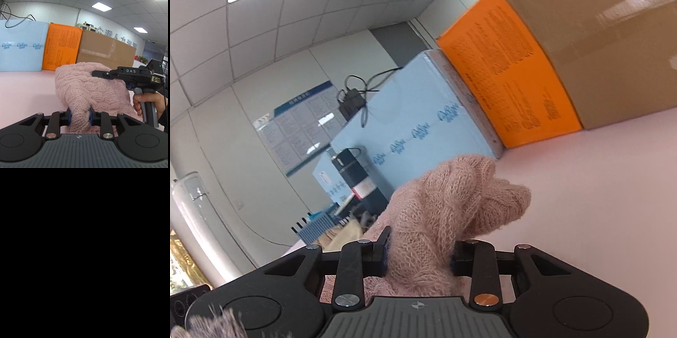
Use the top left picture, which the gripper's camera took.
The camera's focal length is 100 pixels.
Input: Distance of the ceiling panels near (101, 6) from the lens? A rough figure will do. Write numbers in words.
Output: two hundred sixty-five centimetres
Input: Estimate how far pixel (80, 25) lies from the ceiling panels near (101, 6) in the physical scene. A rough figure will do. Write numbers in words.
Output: one hundred twenty-one centimetres
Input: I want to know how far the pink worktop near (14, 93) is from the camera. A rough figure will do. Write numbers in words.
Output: twenty-seven centimetres
